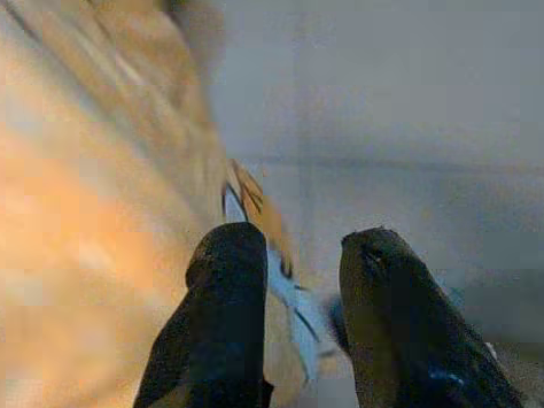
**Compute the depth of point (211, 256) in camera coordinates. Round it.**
About 8 centimeters.

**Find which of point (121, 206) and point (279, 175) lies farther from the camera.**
Point (279, 175).

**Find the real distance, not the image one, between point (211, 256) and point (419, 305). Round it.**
About 4 centimeters.

